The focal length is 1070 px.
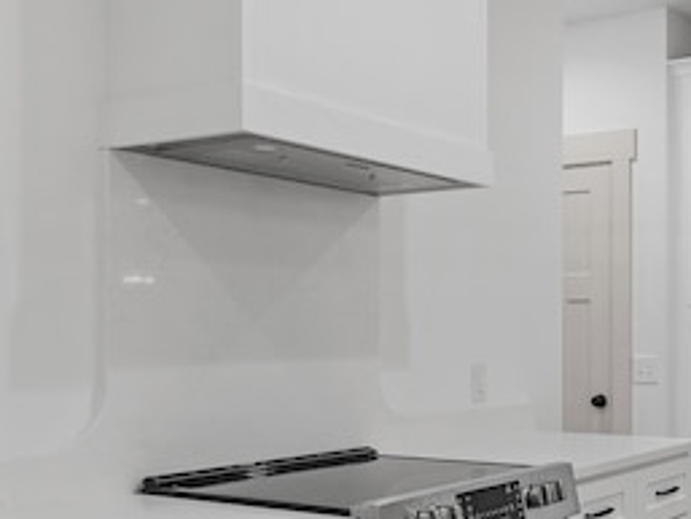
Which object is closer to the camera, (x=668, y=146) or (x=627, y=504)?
(x=627, y=504)

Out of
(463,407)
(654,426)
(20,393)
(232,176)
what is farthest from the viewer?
(654,426)

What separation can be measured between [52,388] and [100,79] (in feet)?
2.08

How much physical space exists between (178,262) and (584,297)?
290 centimetres

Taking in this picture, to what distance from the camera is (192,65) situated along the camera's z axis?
2153 millimetres

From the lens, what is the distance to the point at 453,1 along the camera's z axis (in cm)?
259

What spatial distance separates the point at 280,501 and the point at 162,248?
0.64 m

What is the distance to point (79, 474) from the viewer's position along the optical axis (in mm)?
2171

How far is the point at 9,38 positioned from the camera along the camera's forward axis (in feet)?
7.18

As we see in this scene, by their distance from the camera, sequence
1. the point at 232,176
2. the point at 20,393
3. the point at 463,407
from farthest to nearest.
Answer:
the point at 463,407, the point at 232,176, the point at 20,393

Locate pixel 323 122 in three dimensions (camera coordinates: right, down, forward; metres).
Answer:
(-0.04, -0.27, 2.19)

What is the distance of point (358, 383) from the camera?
285cm

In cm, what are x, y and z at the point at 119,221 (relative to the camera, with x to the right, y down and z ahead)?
(-45, -7, 230)

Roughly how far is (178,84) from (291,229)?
1.98 ft

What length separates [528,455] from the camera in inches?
110

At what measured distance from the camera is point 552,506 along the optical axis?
7.69ft

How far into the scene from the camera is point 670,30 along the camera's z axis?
476 centimetres

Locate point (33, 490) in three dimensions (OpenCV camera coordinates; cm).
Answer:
(-57, 44, 210)

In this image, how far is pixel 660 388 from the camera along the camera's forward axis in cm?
462

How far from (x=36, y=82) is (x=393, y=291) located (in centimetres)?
122

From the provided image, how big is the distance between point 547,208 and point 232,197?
5.21 ft

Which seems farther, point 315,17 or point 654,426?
point 654,426

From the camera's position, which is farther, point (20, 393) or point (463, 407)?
point (463, 407)
